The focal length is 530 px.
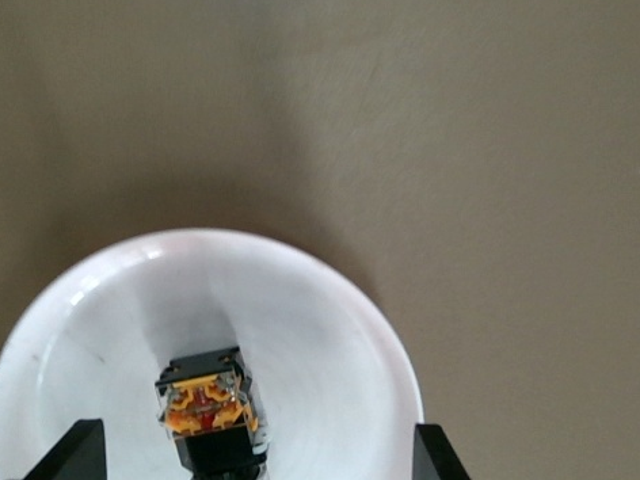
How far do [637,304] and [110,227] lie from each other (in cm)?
23.5

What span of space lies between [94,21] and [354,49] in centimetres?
10.4

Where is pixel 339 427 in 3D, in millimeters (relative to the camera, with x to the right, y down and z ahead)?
(9, 84, 234)

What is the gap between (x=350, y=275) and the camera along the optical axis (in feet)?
0.754

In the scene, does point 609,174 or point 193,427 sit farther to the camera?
point 609,174

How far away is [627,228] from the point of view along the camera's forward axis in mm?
233

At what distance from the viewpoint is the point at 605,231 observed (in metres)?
0.233

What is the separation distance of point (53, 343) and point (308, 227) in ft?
0.394

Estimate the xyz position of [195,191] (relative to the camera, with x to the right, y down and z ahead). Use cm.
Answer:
(-5.2, -2.0, 21.9)

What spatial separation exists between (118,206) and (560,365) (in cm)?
20.9

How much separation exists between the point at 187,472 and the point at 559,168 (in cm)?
21.3

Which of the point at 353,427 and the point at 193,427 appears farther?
the point at 353,427

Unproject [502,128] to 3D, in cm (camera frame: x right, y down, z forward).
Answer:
(7.6, -4.7, 22.2)

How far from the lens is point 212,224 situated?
0.222 meters

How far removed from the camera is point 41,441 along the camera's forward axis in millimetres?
227

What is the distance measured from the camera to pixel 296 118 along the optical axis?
0.708 feet

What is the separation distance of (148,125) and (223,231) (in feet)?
0.176

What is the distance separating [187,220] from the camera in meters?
0.221

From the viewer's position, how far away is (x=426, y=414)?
0.243 meters

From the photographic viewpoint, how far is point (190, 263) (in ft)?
0.705
